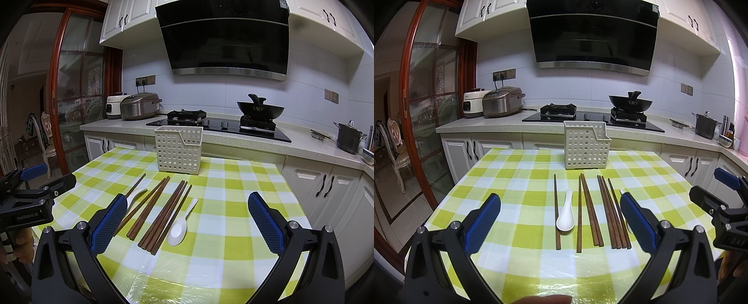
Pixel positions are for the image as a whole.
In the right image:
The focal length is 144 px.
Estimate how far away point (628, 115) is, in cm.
78.4
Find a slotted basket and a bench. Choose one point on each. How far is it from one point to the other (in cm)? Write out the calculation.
Slotted basket: at (586, 148), depth ~ 45.0 cm
Bench: at (505, 177), depth ~ 42.6 cm
Difference in the image plane ~ 27.0 cm
Depth difference = 45.0 - 42.6 = 2.4 cm
Distance = sqrt(difference in the image plane**2 + depth difference**2) = sqrt(27.0**2 + 2.4**2) = 27.1 cm
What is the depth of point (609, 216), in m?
0.282
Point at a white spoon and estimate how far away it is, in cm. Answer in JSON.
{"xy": [565, 216], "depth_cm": 27.5}
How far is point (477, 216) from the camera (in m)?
0.075
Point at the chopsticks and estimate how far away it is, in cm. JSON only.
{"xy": [610, 210], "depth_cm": 29.6}
